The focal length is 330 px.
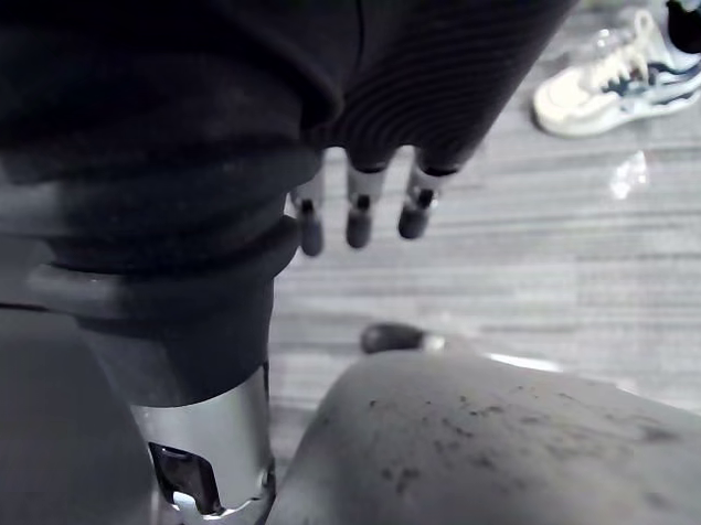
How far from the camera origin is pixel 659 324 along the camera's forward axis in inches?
19.37

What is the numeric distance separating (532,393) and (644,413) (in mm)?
28

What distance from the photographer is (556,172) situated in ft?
1.775

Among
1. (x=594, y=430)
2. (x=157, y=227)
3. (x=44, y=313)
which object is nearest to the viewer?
(x=157, y=227)

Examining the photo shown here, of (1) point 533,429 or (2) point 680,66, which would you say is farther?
(2) point 680,66

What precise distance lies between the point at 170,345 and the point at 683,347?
2.212 ft

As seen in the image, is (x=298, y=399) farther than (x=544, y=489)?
Yes

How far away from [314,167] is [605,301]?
1.956 ft

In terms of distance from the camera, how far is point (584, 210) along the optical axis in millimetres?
528

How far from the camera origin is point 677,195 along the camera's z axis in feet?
1.663

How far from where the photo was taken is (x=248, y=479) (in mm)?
79

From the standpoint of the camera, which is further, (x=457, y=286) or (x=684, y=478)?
(x=457, y=286)

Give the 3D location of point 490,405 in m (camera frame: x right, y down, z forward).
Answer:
(0.041, 0.042, 0.097)

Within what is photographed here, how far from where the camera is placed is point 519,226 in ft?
1.782

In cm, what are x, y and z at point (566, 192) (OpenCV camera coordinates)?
(33.8, -10.9, 53.5)

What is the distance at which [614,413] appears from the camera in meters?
0.084

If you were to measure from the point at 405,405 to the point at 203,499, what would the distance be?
0.196 ft

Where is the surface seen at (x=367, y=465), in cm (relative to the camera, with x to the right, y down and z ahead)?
(0.4, 5.5, 8.7)

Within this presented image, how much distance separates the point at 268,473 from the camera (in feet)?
0.281

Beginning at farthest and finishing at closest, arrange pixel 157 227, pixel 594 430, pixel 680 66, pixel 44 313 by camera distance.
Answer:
1. pixel 680 66
2. pixel 44 313
3. pixel 594 430
4. pixel 157 227

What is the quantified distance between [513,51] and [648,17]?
67.4 cm

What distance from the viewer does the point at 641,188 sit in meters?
0.517

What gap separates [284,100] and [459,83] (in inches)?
1.72
